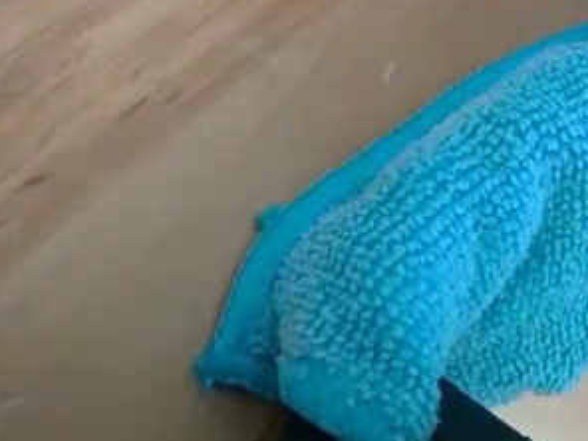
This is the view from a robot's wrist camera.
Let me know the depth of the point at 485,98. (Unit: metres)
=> 0.124 m
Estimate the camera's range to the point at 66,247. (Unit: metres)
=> 0.084 m
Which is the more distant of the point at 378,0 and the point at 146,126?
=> The point at 378,0
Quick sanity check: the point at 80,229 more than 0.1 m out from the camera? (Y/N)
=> N
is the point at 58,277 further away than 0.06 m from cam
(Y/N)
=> Y
